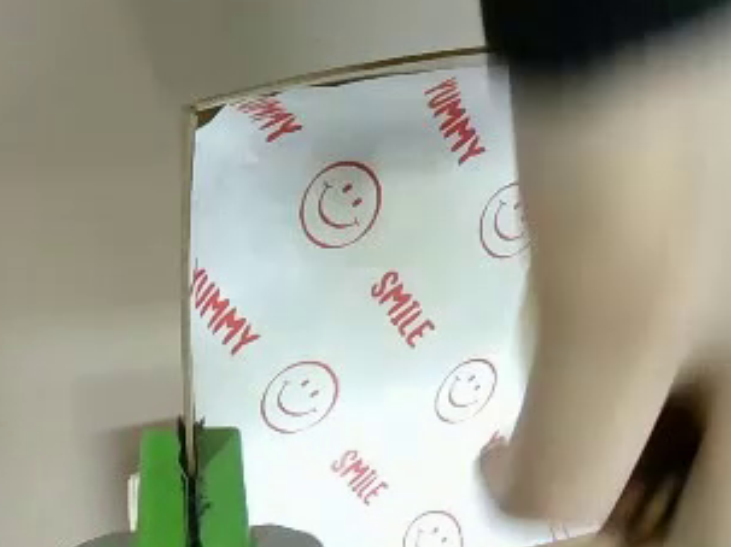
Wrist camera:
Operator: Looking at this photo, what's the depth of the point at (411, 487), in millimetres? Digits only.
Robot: 187
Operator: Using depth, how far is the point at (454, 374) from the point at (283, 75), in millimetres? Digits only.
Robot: 188
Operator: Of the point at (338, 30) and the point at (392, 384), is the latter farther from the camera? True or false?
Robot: false
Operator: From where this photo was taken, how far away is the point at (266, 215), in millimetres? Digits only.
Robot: 142
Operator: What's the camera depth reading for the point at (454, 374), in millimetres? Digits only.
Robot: 177
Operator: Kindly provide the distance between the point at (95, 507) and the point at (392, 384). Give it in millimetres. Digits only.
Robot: 254
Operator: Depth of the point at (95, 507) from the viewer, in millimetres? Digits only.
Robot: 373
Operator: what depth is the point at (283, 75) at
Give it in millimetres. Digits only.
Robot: 330
